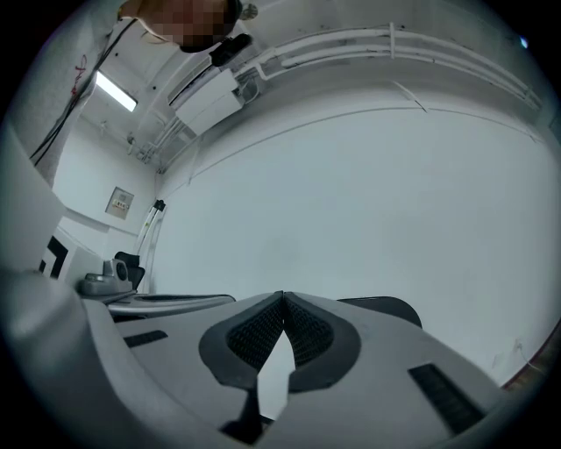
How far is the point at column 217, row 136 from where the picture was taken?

Approximately 1.407 metres.

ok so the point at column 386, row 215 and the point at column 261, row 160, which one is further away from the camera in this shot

The point at column 261, row 160.

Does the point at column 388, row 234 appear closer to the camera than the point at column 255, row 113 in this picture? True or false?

True.

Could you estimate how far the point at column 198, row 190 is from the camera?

Approximately 1.092 metres.

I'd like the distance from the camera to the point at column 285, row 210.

Approximately 0.651 metres.

